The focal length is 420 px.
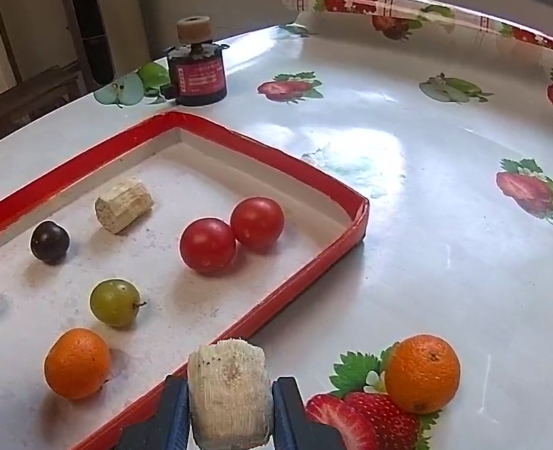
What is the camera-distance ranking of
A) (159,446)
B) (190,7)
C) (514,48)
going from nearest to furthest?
(159,446), (514,48), (190,7)

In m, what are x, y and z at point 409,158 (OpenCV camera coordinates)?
(0.111, -0.057, 0.340)

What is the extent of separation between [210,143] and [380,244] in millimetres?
159

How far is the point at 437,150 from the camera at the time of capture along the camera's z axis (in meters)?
0.351

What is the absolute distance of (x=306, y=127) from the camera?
37.9 cm

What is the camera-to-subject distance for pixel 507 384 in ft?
0.612

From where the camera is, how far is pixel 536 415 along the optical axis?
0.563ft

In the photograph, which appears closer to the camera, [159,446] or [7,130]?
[159,446]

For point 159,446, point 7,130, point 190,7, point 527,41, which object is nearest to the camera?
point 159,446

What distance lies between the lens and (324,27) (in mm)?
592

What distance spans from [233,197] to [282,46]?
0.347m

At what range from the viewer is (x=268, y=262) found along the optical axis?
250 millimetres

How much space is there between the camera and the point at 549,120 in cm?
41.7

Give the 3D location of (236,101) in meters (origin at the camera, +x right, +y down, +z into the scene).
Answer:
(-0.039, -0.129, 0.428)

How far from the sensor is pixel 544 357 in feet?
0.646

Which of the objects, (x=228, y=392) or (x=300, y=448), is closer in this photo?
(x=300, y=448)

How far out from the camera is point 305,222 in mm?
277

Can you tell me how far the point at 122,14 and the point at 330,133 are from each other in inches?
70.95

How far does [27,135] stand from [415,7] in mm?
472

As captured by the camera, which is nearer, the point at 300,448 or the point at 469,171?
the point at 300,448

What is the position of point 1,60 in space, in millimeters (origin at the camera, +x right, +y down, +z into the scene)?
(-1289, -855, 1633)

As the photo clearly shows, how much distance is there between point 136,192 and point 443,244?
20.6cm

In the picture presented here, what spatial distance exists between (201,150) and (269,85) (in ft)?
0.516
